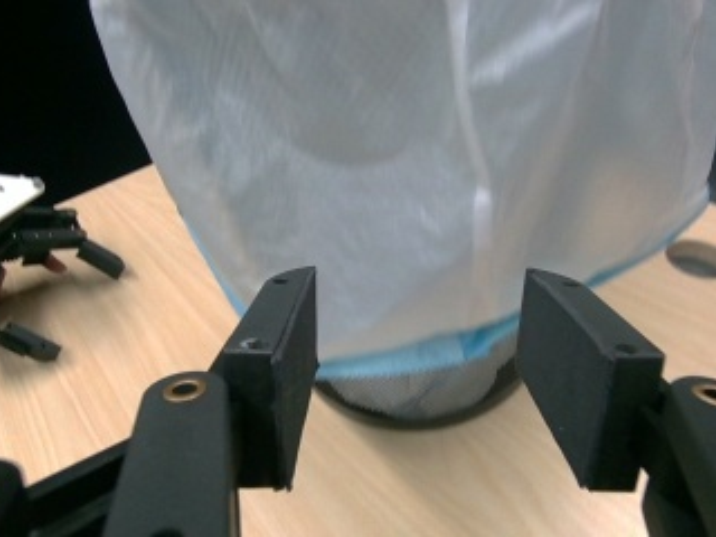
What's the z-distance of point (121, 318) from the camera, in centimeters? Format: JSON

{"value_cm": 41.2}

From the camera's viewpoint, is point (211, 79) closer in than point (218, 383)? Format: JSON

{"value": false}

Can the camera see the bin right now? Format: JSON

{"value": true}

